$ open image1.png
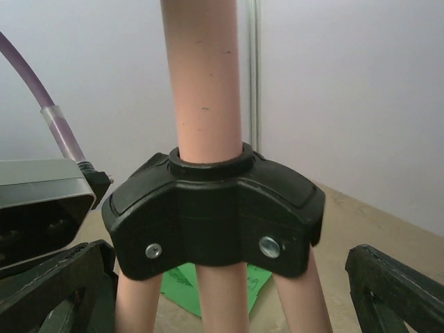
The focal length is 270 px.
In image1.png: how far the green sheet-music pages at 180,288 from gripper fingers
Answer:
The distance separating the green sheet-music pages at 180,288 from the fingertips is 37.7 centimeters.
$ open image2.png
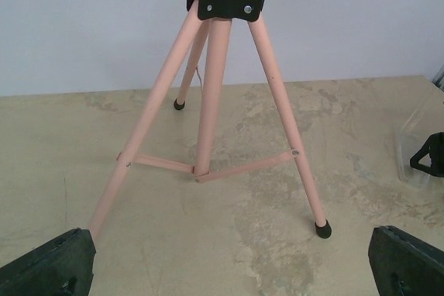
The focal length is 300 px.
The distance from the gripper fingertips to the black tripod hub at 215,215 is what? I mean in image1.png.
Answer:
Distance from the claw tips to the black tripod hub at 215,215 is estimated at 3.4 centimeters.
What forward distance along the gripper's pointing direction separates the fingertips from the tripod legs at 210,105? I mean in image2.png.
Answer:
Along the tool axis, the tripod legs at 210,105 sit beyond the tool tip by 22.7 centimeters.
